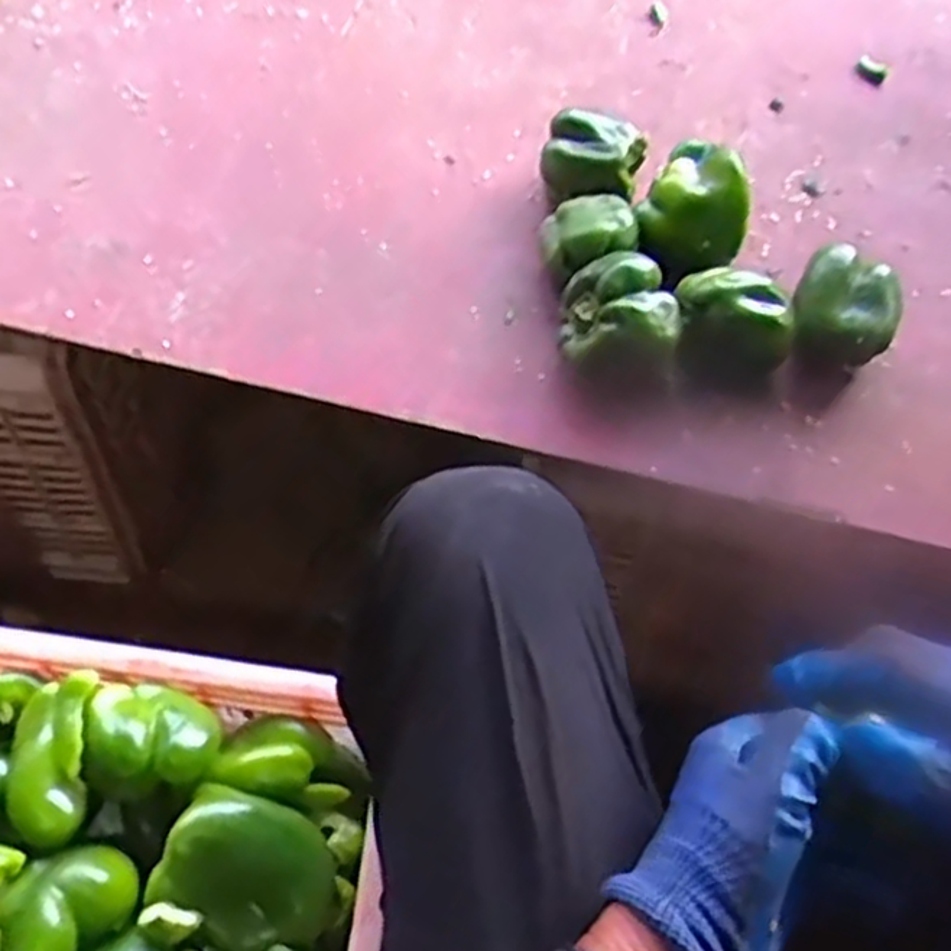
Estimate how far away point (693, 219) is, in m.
0.682
